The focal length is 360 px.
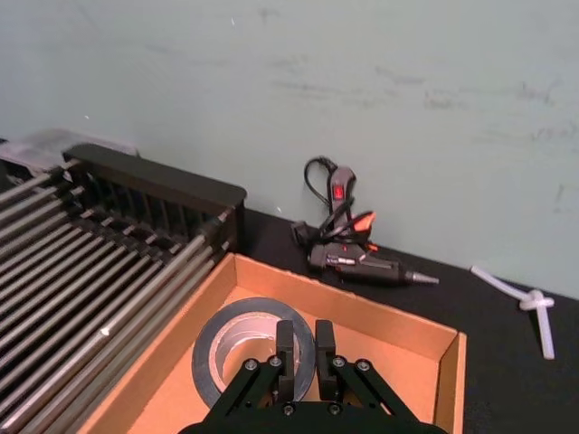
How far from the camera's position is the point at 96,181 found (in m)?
0.37

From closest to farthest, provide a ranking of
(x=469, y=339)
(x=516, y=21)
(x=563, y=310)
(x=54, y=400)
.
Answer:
1. (x=54, y=400)
2. (x=516, y=21)
3. (x=469, y=339)
4. (x=563, y=310)

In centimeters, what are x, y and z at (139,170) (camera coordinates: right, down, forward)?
(-14.7, -5.0, 34.2)

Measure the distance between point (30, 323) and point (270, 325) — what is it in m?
0.23

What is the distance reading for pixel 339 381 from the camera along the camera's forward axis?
149 mm

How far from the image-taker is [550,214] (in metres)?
0.30

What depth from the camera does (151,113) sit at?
429 mm

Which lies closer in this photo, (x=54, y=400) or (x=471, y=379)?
(x=54, y=400)

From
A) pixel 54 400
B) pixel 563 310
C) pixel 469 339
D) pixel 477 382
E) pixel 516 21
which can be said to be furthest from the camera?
pixel 563 310

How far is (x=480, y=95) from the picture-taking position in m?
0.27

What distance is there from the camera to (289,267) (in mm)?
367

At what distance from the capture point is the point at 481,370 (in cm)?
28.0

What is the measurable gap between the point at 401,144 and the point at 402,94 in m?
0.04

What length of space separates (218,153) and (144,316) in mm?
232

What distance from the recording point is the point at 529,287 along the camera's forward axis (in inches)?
13.69

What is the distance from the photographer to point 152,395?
253 millimetres

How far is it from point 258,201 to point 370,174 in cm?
14.7

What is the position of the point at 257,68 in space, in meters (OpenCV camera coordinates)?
(-0.033, -0.147, 0.339)

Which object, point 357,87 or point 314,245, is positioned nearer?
point 357,87

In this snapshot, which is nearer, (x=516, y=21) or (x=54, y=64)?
(x=516, y=21)

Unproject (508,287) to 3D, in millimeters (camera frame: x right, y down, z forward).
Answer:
(208, 62, 338)

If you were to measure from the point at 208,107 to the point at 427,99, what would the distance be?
0.742ft

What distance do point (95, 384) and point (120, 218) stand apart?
217 mm
